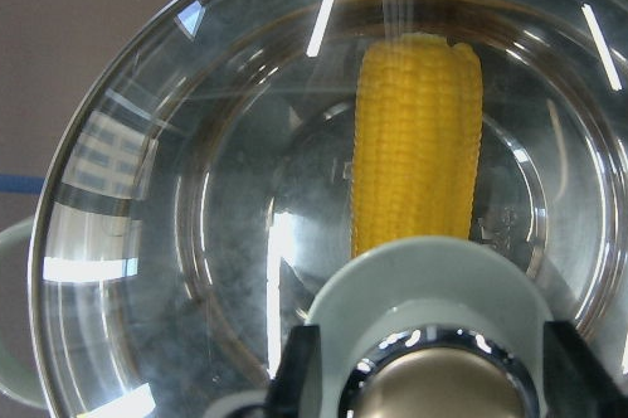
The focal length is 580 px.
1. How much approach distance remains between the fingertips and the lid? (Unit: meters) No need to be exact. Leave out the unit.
0.09
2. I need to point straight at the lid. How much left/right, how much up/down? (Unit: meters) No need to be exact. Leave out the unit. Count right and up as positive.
[-0.09, 0.01]
